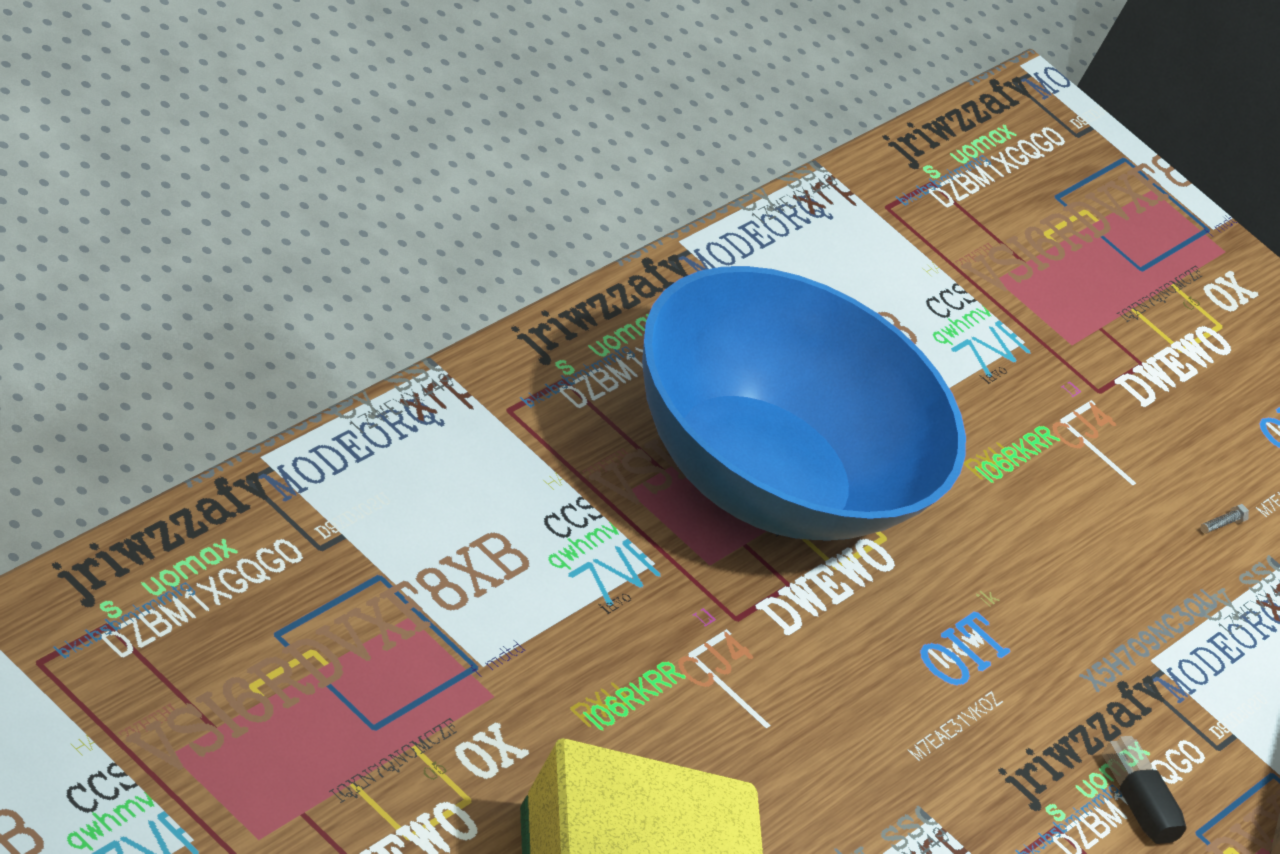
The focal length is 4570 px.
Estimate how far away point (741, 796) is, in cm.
143.4
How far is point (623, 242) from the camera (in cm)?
270.2
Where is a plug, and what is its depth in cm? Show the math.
Pixel: (1145, 791)
Opposite edges: (1116, 741), (1174, 841)
Apparent size = √((1174 - 1116)² + (841 - 741)²) = 116 px
Real size ≈ 4.1 cm
Distance = focal length × real size / apparent size = 4570 × 4.1 / 116 = 161.5 cm
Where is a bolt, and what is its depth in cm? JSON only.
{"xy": [1226, 519], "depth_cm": 168.3}
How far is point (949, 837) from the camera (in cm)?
151.0
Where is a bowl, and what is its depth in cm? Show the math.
Pixel: (797, 404)
Opposite edges: (645, 333), (951, 486)
Apparent size = √((951 - 645)² + (486 - 333)²) = 342 px
Real size ≈ 11.8 cm
Distance = focal length × real size / apparent size = 4570 × 11.8 / 342 = 157.7 cm
